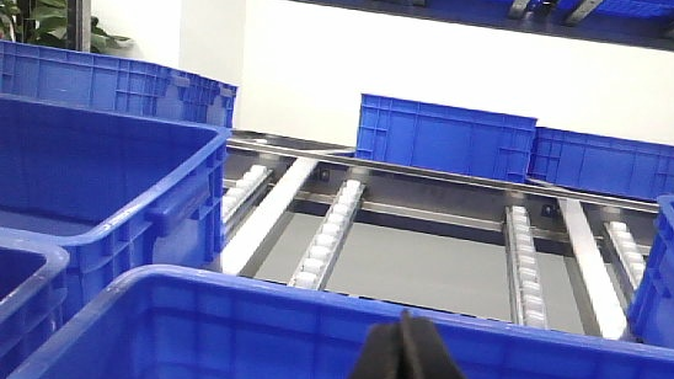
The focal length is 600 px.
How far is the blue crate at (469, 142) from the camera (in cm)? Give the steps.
Physical span ≈ 42.4 cm
Edge pixels: (359, 126), (529, 150)
Span in pixels = √((529 − 359)² + (150 − 126)²) = 172 px
Distance = focal length × physical span ÷ span in pixels = 600 × 42.4 ÷ 172 = 147.9 cm
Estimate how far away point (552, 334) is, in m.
0.44
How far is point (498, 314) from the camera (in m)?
0.91
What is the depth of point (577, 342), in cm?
43.7
